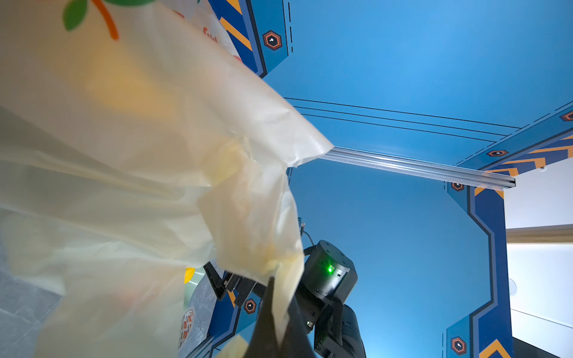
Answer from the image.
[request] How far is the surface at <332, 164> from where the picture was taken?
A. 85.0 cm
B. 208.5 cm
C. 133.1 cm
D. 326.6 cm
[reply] A
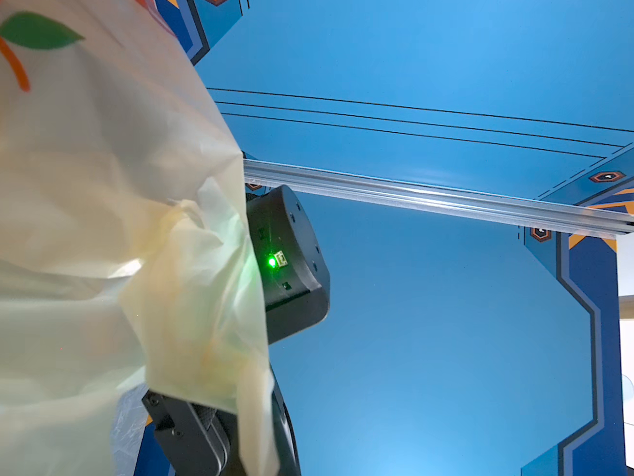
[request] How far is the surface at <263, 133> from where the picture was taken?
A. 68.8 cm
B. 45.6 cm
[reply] A
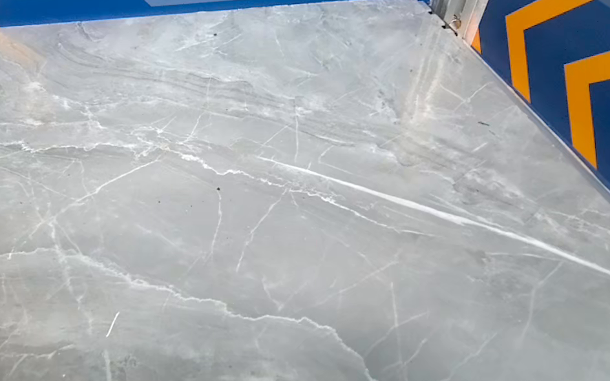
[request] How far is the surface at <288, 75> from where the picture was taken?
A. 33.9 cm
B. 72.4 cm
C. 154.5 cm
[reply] A
